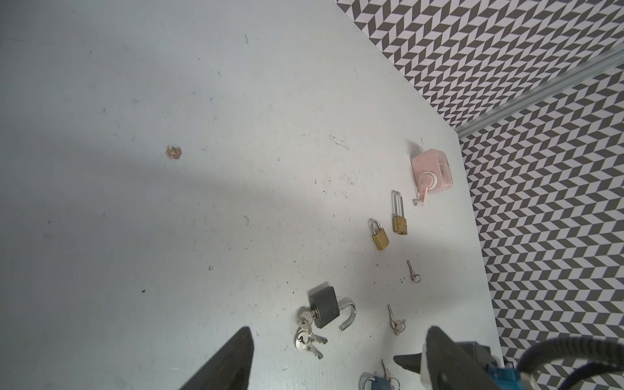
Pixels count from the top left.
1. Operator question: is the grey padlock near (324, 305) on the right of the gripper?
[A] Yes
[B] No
B
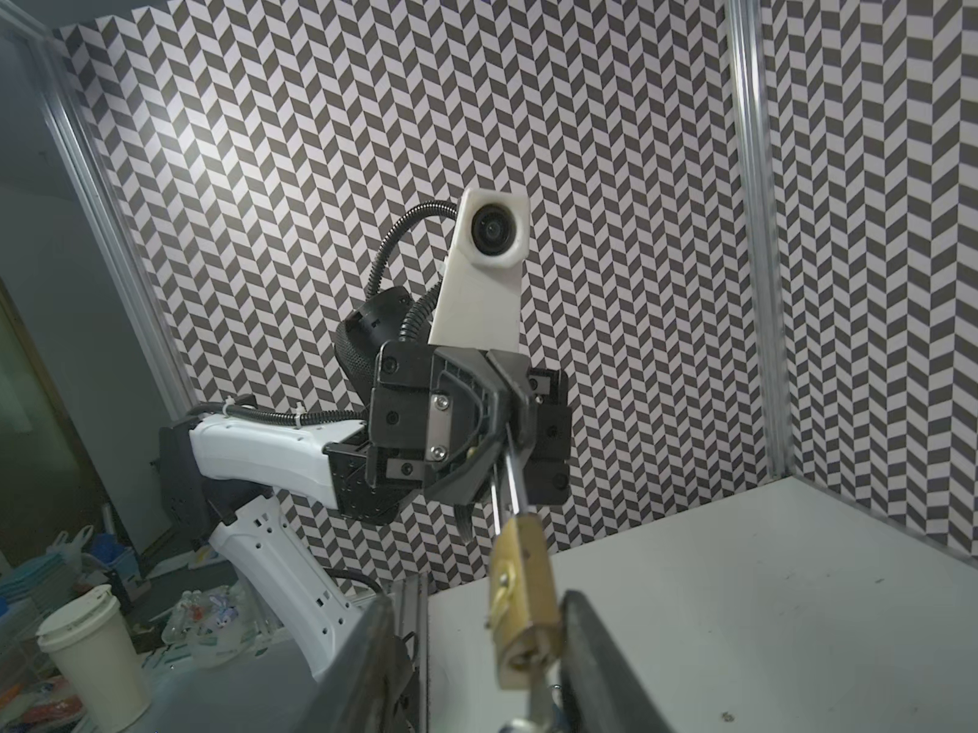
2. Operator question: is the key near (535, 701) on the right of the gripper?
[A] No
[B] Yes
B
